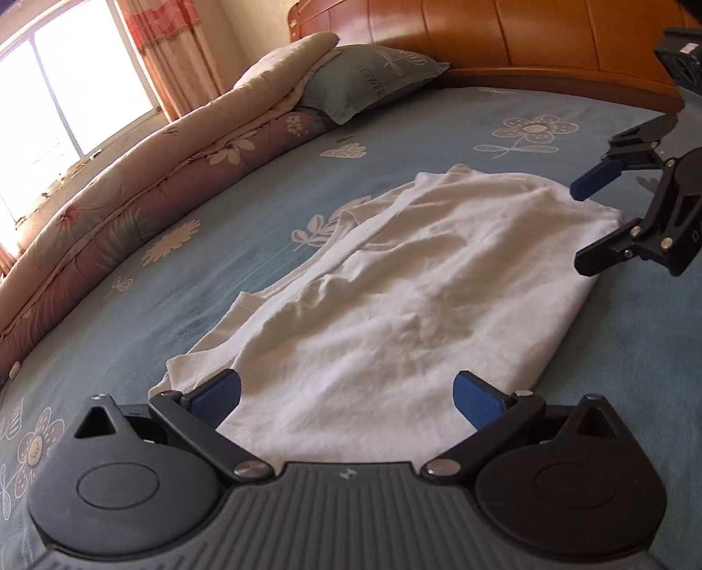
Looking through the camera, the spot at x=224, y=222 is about 0.554 meters away.
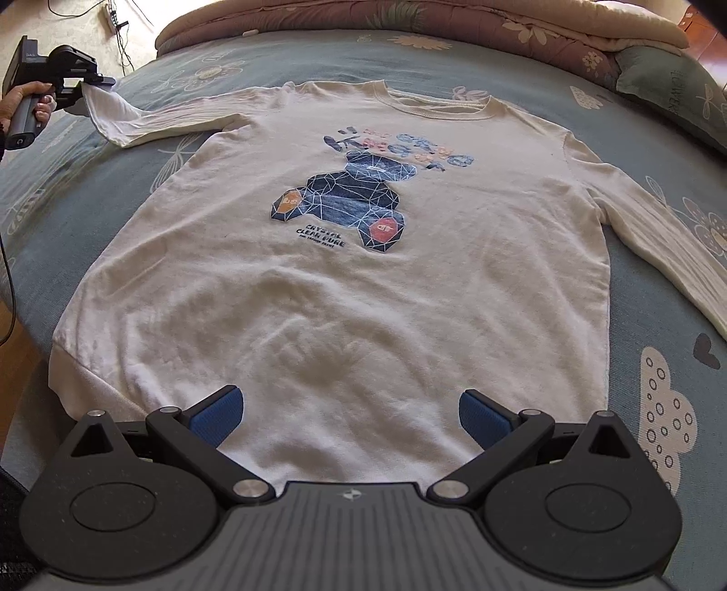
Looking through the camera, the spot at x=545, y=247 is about 0.224 meters away.
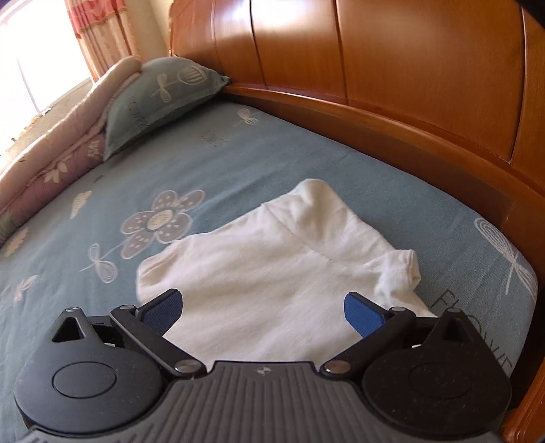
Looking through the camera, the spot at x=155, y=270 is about 0.249 meters away.
